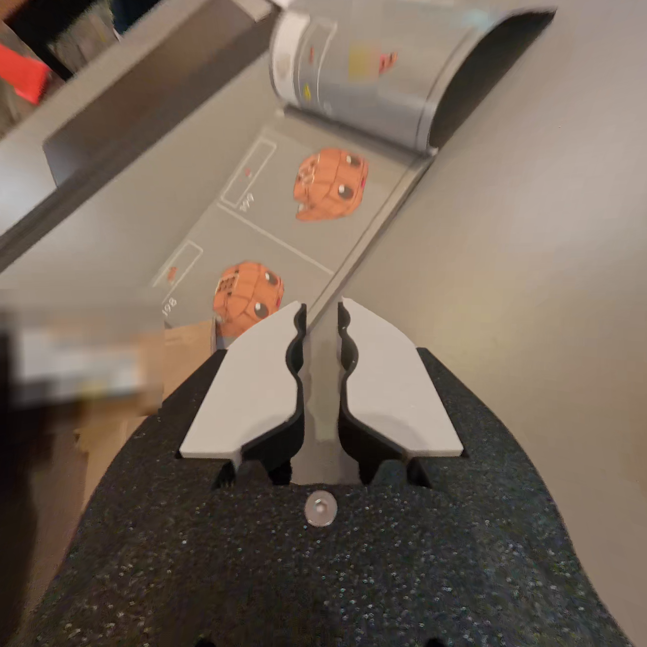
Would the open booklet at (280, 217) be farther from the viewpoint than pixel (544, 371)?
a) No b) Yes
b
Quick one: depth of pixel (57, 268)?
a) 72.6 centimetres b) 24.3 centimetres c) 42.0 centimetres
b
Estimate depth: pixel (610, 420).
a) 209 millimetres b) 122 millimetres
b
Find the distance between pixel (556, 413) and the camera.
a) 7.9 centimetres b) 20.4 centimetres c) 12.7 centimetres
c
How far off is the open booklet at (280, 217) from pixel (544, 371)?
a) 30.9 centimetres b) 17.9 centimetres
b
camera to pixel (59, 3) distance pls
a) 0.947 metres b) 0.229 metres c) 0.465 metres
a
